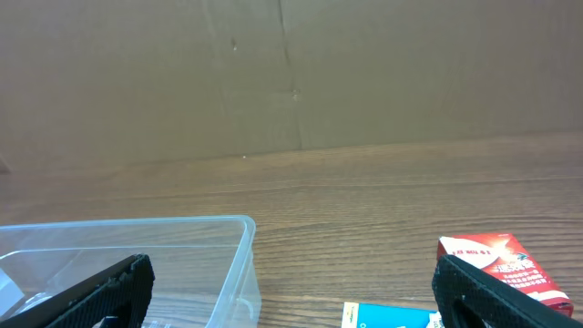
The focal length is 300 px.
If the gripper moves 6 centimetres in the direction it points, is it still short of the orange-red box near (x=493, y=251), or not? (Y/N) Y
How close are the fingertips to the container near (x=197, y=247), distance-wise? 23.4 centimetres
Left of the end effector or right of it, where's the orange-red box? right
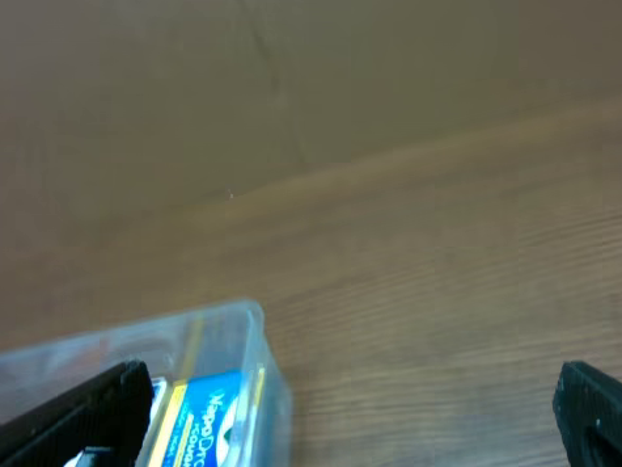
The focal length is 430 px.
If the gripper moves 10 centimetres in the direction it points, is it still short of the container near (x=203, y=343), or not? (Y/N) Y
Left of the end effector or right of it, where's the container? left
